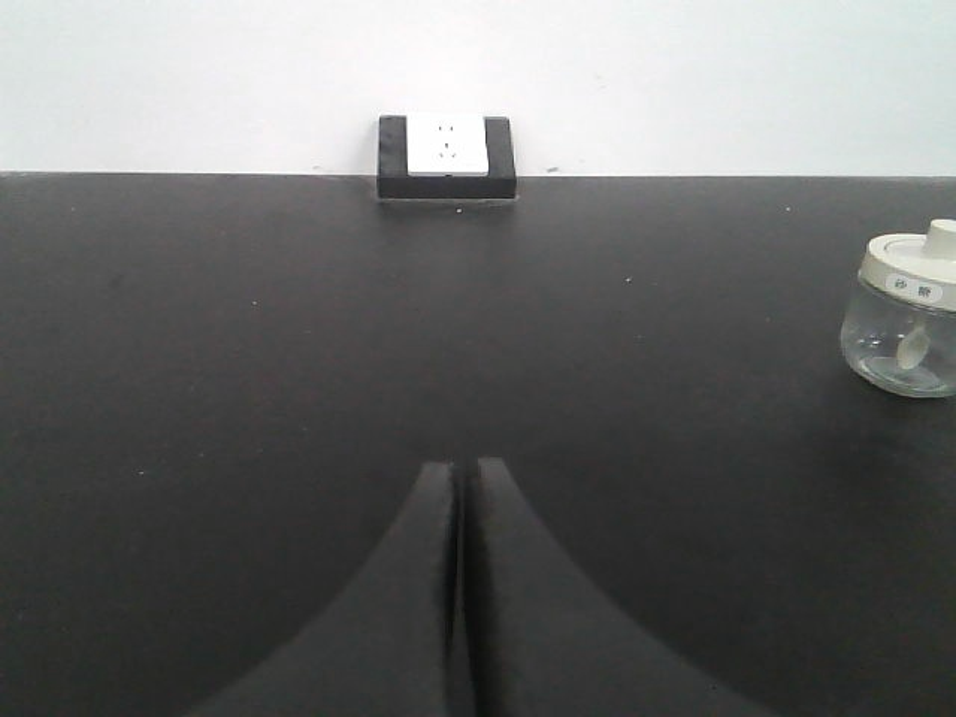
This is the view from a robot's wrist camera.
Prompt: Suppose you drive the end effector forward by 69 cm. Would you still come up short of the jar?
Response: no

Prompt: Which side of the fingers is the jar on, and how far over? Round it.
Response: right by 26 cm

